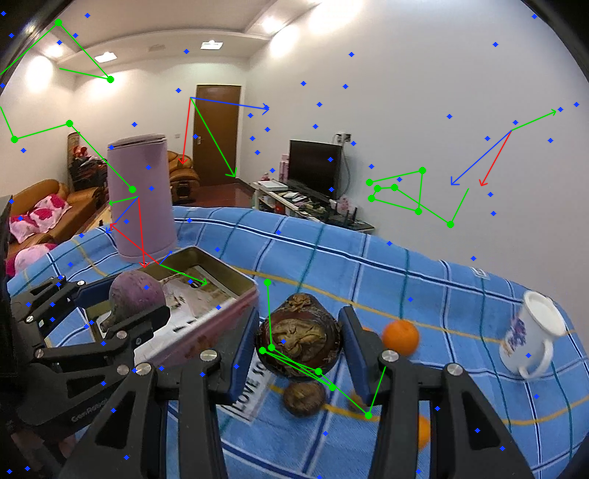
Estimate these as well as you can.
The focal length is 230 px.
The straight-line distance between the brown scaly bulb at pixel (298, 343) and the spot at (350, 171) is 179.2 cm.
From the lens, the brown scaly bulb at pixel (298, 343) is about 9.3 cm away.
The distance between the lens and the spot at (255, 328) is 10.7 cm.
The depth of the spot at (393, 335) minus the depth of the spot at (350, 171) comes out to -146.1 cm.
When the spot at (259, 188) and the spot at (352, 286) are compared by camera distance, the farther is the spot at (259, 188).
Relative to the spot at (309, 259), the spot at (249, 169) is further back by 327.1 cm.
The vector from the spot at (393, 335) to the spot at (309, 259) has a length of 17.8 cm.
